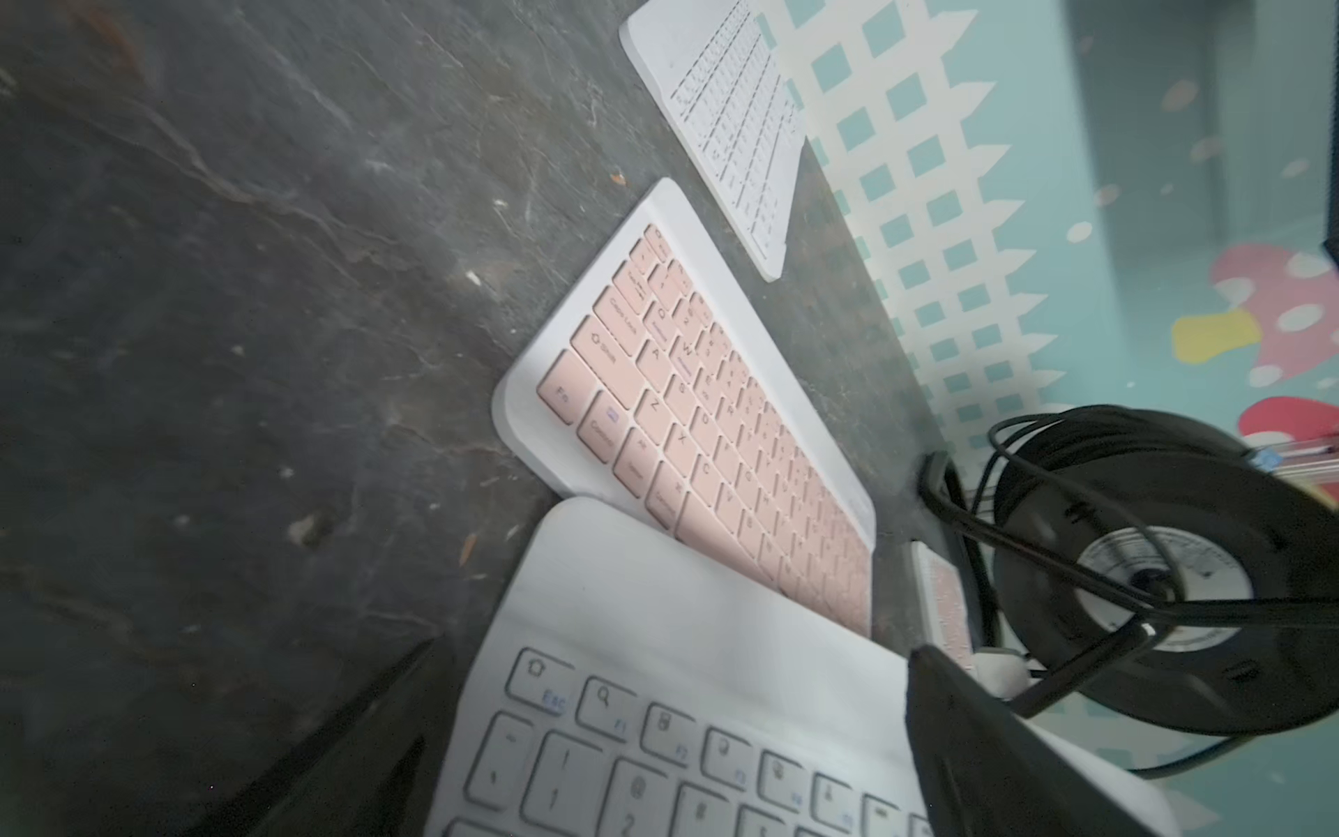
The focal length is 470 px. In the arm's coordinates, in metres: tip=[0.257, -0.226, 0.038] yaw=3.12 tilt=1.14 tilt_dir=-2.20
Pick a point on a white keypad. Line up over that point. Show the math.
White keypad: at (541, 684)
Spot straight below the gripper: (569, 659)
Gap right in the picture ~ -0.006 m
Gap up in the picture ~ -0.004 m
Picture right, in the arm's axes = (cos(yaw), sin(yaw)) = (cos(3.12), sin(3.12)) = (-1.000, 0.022)
Picture up, in the arm's axes = (-sin(yaw), cos(yaw)) = (-0.022, -1.000)
Move = gap right * picture right + gap up * picture up = -0.006 * (-1.000, 0.022) + (-0.004) * (-0.022, -1.000) = (0.006, 0.004) m
Goal = tip + move = (0.257, -0.226) + (0.006, 0.004) = (0.263, -0.222) m
Length of the move = sqrt(0.006**2 + 0.004**2) = 0.007 m
Already lined up (within 0.02 m)? 0.007 < 0.02, so yes
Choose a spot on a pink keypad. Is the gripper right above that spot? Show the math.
Pink keypad: at (662, 402)
Spot straight below the gripper: (569, 659)
Gap right in the picture ~ 0.037 m
Gap up in the picture ~ 0.076 m
Picture right, in the arm's axes = (cos(yaw), sin(yaw)) = (cos(3.12), sin(3.12)) = (-1.000, 0.022)
Picture up, in the arm's axes = (-sin(yaw), cos(yaw)) = (-0.022, -1.000)
Move = gap right * picture right + gap up * picture up = 0.037 * (-1.000, 0.022) + 0.076 * (-0.022, -1.000) = (-0.039, -0.075) m
Goal = tip + move = (0.257, -0.226) + (-0.039, -0.075) = (0.218, -0.301) m
Length of the move = sqrt((-0.039)**2 + (-0.075)**2) = 0.085 m
Lined up (within 0.02 m)? 0.085 >= 0.02, so no
